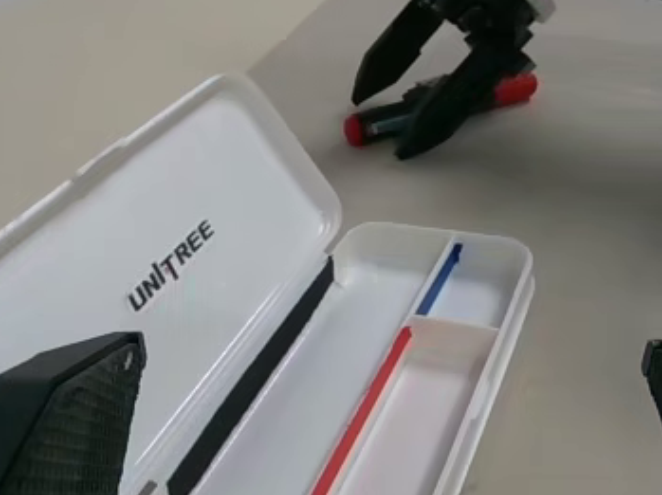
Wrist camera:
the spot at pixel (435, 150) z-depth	0.421m
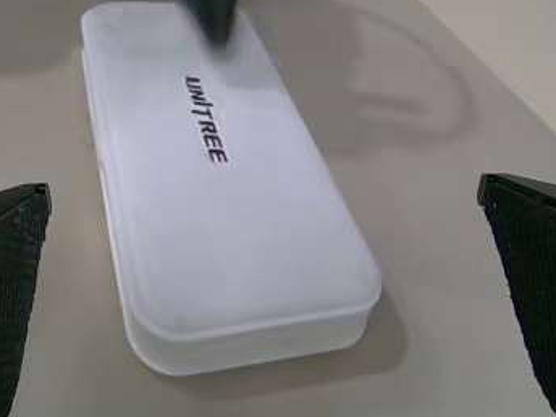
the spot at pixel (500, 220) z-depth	0.102m
